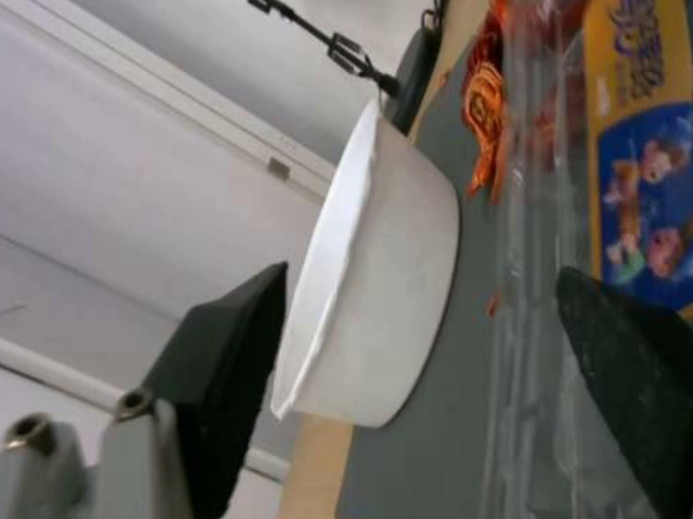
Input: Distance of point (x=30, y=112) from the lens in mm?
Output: Approx. 951 mm
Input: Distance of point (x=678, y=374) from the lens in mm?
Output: Approx. 84 mm
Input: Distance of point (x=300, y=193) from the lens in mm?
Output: Approx. 981 mm
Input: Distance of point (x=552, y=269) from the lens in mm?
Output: Approx. 230 mm
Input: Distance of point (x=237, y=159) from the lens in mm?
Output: Approx. 952 mm
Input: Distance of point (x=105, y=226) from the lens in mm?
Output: Approx. 1041 mm
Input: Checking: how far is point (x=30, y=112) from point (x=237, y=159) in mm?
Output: Approx. 410 mm
